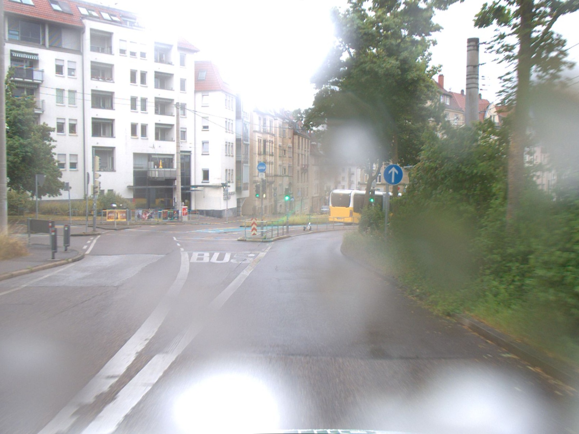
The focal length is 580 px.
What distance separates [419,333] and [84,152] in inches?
2297

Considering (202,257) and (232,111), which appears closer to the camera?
(202,257)

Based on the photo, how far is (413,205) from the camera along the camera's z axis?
44.1 feet

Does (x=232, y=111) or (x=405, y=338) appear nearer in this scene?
(x=405, y=338)

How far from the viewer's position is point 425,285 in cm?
1133

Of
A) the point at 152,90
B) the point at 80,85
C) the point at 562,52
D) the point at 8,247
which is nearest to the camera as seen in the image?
the point at 562,52

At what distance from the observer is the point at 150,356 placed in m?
6.53

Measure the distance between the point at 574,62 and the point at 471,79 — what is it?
10.9 metres

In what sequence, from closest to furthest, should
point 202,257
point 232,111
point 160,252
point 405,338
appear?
point 405,338, point 202,257, point 160,252, point 232,111

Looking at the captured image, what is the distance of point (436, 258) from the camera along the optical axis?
41.6ft

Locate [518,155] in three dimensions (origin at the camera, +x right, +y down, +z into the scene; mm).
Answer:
(3584, -914, 9079)

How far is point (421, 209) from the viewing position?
13.6 m

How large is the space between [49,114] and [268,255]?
44572mm

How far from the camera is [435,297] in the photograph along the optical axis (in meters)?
9.84

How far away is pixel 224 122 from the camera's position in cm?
7182

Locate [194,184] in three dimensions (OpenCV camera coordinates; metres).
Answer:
(-11.53, -3.79, 71.42)

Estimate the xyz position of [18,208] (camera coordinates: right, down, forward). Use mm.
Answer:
(-24337, -715, 52977)

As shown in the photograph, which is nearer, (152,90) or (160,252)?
(160,252)

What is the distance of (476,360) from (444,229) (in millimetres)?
5600

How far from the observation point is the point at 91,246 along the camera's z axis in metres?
25.4

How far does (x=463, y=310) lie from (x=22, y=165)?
40172 millimetres

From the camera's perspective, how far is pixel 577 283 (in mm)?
5730

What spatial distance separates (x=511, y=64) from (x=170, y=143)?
61489mm
